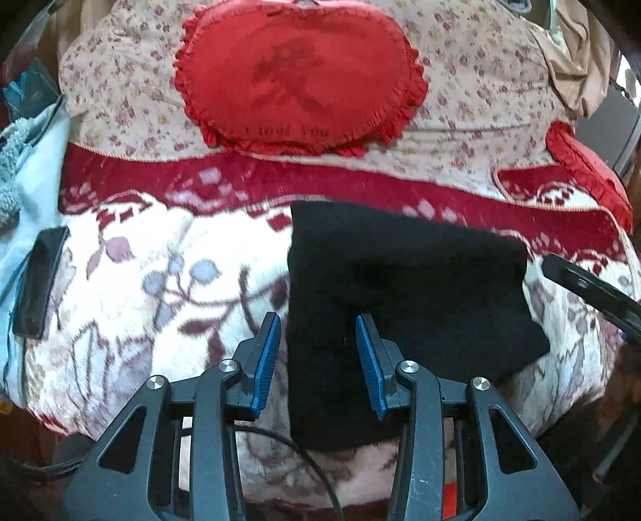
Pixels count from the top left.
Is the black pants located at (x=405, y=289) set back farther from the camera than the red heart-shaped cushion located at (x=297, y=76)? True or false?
false
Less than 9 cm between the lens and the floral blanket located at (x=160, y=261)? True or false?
false
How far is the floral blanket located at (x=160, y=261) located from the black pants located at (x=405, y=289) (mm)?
about 202 mm
